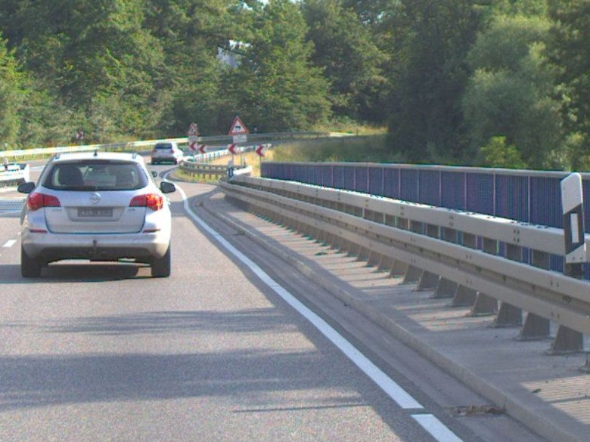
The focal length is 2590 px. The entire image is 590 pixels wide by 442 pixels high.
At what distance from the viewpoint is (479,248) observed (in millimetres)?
21735

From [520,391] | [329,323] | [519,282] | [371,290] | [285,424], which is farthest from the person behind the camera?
[371,290]

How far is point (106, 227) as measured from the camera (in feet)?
95.3

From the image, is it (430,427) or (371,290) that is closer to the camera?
(430,427)

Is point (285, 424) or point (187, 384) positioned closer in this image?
point (285, 424)

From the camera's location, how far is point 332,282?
26216 mm

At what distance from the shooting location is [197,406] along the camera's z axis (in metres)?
14.7

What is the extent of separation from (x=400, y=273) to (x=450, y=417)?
38.4 ft

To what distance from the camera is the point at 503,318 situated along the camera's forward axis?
66.0 feet

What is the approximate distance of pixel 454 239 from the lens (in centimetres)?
2335

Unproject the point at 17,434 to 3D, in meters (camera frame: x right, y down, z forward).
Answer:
(-1.42, 1.09, 13.20)

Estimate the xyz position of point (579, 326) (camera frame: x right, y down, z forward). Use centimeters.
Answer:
(192, 71, 1770)

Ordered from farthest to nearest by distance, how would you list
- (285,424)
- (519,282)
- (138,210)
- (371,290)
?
1. (138,210)
2. (371,290)
3. (519,282)
4. (285,424)

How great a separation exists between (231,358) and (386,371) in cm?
138

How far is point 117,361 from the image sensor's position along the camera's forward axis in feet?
57.5

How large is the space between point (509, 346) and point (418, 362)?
26.2 inches

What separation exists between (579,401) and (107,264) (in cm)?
1517

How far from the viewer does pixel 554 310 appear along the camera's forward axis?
18996 mm

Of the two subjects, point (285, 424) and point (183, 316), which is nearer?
point (285, 424)

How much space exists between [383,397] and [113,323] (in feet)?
18.1

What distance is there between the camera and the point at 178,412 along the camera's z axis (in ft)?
47.2

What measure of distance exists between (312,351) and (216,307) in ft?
14.0

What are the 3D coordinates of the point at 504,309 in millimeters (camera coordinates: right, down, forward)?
(1687, 711, 21084)
